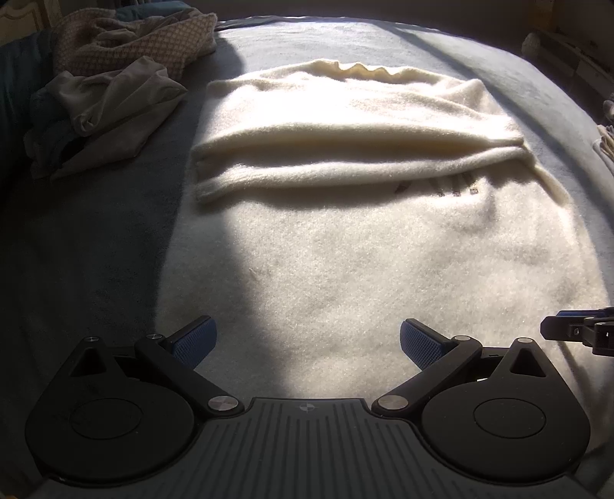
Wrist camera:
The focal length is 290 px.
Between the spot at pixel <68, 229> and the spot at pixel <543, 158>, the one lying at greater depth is the spot at pixel <543, 158>.
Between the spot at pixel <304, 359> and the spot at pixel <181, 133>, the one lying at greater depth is the spot at pixel <181, 133>.
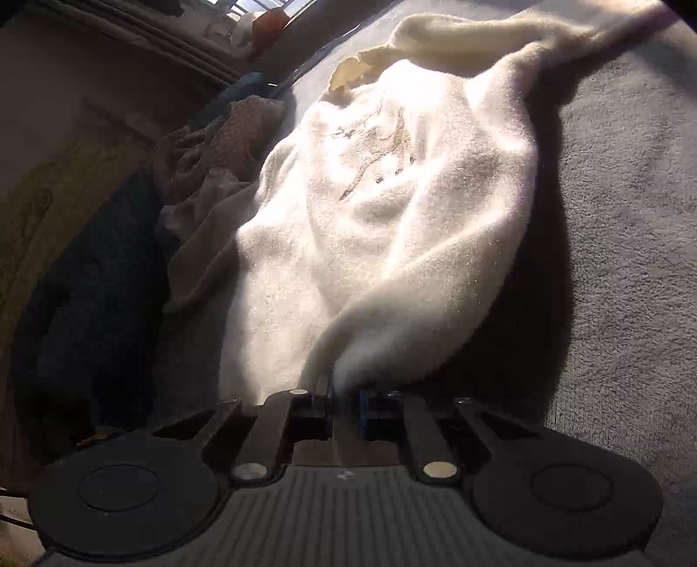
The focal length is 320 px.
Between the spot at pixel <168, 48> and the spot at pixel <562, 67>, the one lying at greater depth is the spot at pixel <168, 48>.
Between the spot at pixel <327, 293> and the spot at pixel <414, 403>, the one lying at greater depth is the spot at pixel <327, 293>.
